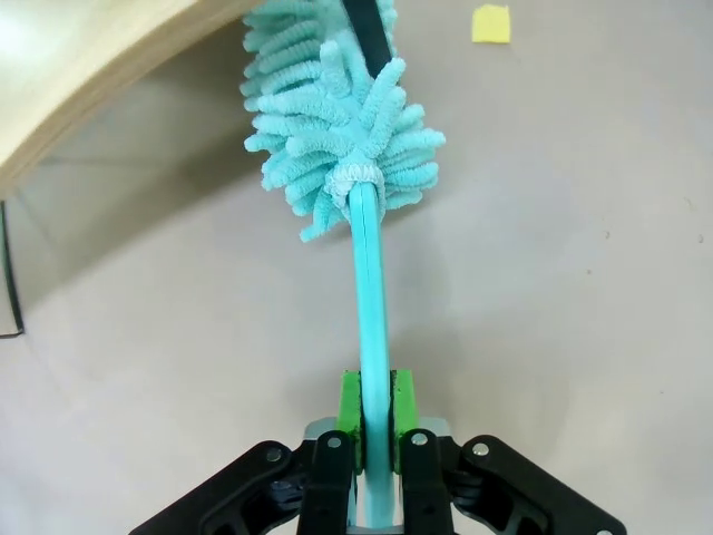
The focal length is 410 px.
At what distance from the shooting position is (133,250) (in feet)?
0.972

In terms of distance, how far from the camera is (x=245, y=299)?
262 millimetres

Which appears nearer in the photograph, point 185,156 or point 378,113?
point 378,113

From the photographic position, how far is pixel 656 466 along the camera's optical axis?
0.178 metres

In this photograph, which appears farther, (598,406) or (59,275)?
(59,275)

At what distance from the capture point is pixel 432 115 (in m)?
0.224

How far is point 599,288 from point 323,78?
178mm

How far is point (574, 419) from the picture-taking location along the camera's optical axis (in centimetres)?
19.8

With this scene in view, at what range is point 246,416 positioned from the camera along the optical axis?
26.3 centimetres

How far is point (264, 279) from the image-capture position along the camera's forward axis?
258 millimetres

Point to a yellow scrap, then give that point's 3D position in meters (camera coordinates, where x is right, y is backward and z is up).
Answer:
[490, 23], at (0.092, -0.208, 0.159)

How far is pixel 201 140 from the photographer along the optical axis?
0.276 m

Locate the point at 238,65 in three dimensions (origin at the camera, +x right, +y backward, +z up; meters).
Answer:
(-0.077, -0.264, 0.157)

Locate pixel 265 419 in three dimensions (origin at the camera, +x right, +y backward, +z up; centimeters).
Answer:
(-5.3, -25.8, -9.4)

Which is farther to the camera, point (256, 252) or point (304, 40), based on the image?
point (256, 252)

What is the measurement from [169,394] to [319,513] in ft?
0.817

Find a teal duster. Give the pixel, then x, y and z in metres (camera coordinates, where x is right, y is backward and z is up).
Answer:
(334,112), at (-0.003, -0.137, 0.059)

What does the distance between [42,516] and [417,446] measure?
58.5 centimetres

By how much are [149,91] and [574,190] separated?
328 mm
